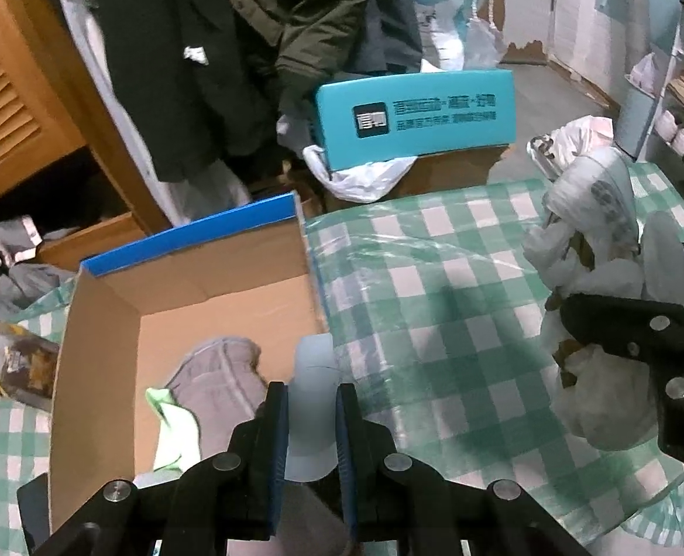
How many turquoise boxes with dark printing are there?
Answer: One
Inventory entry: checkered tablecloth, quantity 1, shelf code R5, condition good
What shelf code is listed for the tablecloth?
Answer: R5
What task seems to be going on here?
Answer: Moving items into or out of a box
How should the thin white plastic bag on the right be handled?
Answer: Gently, so it doesn't tear
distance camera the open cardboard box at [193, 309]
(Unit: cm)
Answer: around 36.4 centimetres
